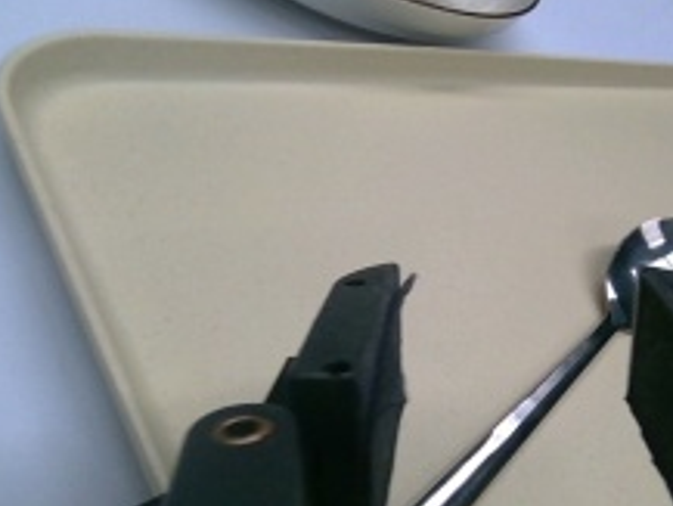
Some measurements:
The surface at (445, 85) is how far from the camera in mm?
275
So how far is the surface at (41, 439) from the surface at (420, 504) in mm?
76
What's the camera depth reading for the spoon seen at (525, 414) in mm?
170
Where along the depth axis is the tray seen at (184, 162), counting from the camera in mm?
198
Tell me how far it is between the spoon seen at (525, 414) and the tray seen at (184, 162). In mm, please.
116
